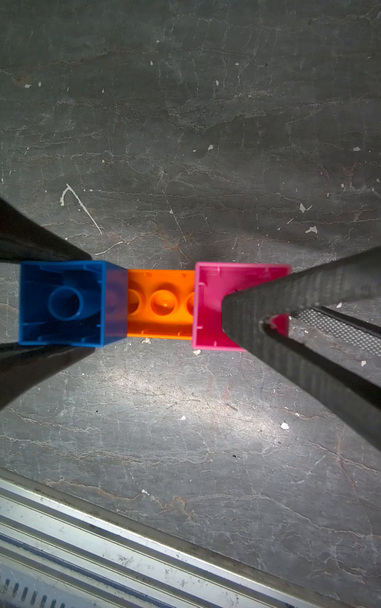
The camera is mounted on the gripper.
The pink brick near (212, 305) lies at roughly 8.7cm from the camera.
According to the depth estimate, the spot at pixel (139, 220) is 23.3cm from the camera.
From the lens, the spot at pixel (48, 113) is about 24.3cm away.
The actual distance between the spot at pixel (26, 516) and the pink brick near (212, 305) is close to 34.3cm.
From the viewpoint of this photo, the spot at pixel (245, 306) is 6.9cm away.
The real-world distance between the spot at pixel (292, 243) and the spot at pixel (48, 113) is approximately 29.6cm.
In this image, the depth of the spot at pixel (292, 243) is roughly 21.9cm.
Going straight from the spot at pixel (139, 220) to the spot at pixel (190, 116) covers 12.3cm.
